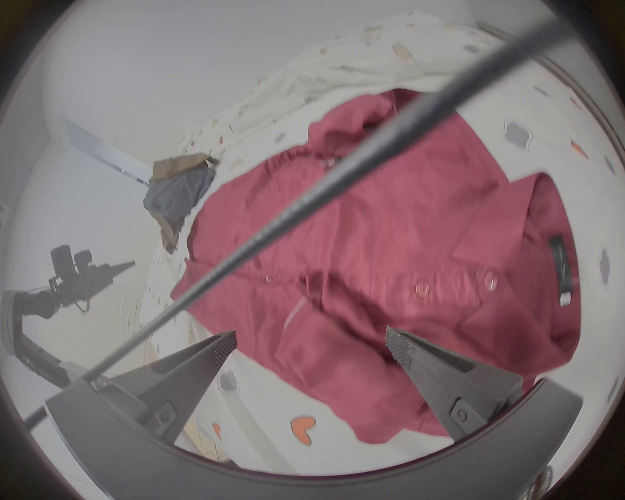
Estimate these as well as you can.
Which one's nearer, the spot at pixel <408, 353> or the spot at pixel <288, 322>?
Options: the spot at pixel <288, 322> | the spot at pixel <408, 353>
the spot at pixel <408, 353>
Which one's nearer, the spot at pixel <192, 203> or the spot at pixel <302, 107>?
Options: the spot at pixel <192, 203> | the spot at pixel <302, 107>
the spot at pixel <302, 107>
Which one's nearer, the spot at pixel <286, 404> or the spot at pixel <229, 210>?
Options: the spot at pixel <229, 210> | the spot at pixel <286, 404>
the spot at pixel <286, 404>
